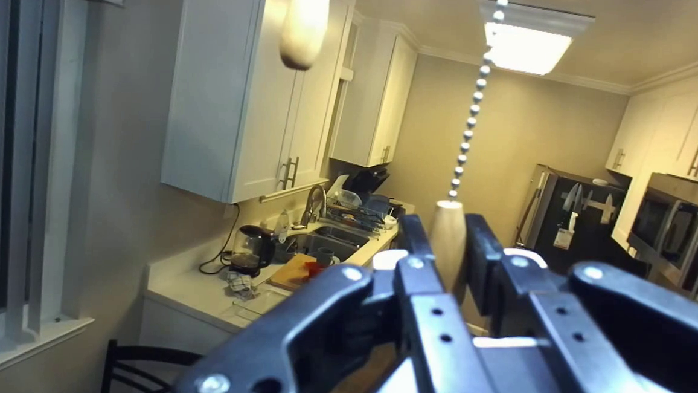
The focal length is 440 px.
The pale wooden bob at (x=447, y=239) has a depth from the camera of 0.15 m.
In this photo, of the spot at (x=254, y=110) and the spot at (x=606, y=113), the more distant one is the spot at (x=606, y=113).
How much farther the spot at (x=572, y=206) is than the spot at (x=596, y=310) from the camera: 2.98 m.
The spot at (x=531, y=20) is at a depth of 2.06 m.
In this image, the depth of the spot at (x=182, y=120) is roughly 1.73 m.
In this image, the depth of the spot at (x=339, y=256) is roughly 2.95 m.
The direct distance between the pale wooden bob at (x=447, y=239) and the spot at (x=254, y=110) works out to 1.63 m.
